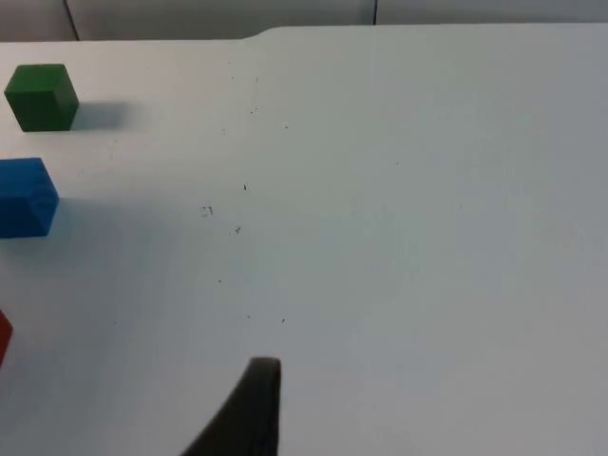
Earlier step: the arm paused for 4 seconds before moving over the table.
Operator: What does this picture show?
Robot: A mostly empty white tabletop with a few coloured blocks along its left side and a dark object poking in at the bottom.
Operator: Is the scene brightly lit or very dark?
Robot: Brightly lit
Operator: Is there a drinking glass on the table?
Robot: No
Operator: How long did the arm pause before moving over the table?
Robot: 4 seconds
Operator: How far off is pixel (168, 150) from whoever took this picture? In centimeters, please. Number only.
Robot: 59.3
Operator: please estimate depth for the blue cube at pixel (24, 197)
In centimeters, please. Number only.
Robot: 48.5
